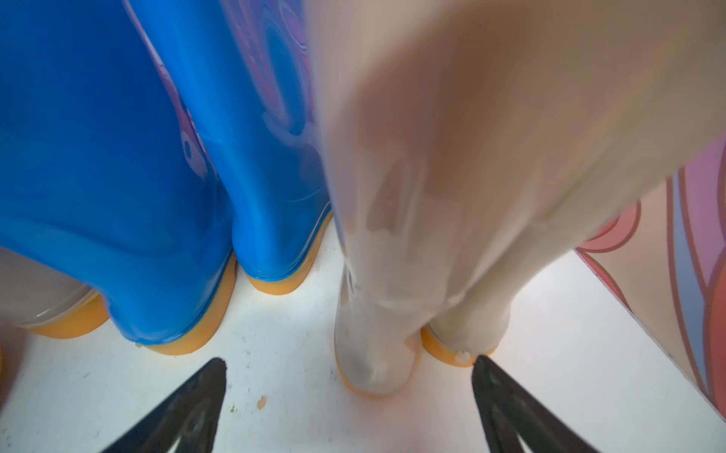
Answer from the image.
<question>At what distance from the camera does the spot at pixel (333, 323) appear?</question>
<answer>0.216 m</answer>
<question>At what distance from the camera does the spot at pixel (190, 54) appear?</question>
<answer>0.090 m</answer>
<question>At what distance from the camera does the spot at pixel (148, 367) appear?</question>
<answer>0.190 m</answer>
<question>At what distance from the camera does the spot at pixel (583, 424) appear?</question>
<answer>0.173 m</answer>
<question>At what distance from the camera does the spot at pixel (180, 357) appear?</question>
<answer>0.195 m</answer>
<question>At what distance from the camera does the spot at pixel (198, 76) appear?</question>
<answer>0.095 m</answer>
